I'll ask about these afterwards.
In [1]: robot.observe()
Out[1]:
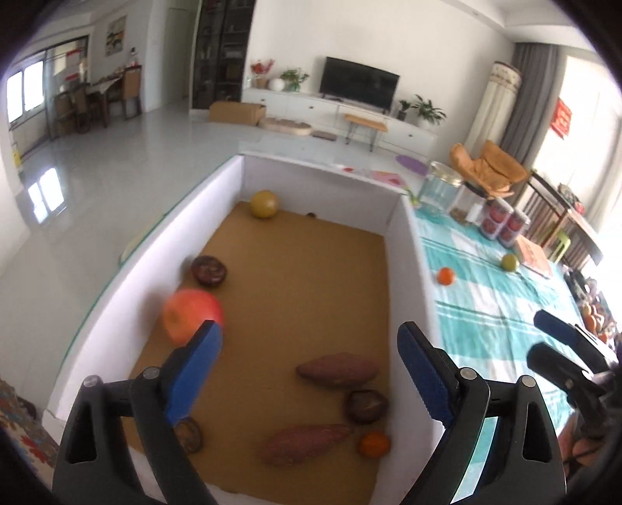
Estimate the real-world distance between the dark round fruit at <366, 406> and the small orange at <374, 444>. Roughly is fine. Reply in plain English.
~4 cm
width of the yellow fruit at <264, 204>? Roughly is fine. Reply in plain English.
It's about 5 cm across.
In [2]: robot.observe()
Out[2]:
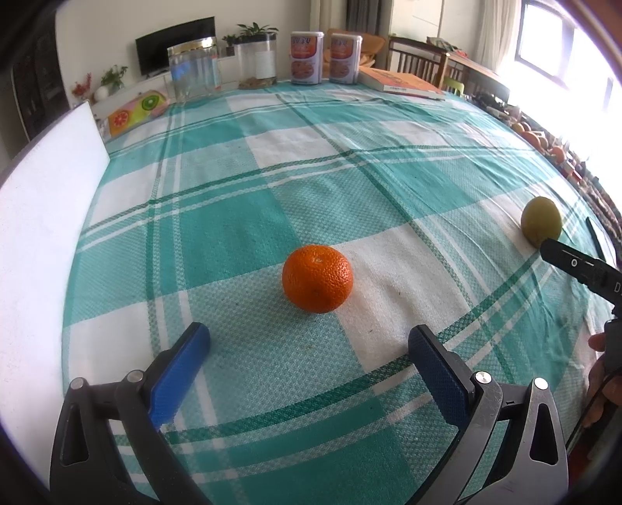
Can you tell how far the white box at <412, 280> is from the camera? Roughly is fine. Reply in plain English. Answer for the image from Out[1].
The white box at <412, 280> sits about 27 cm away.
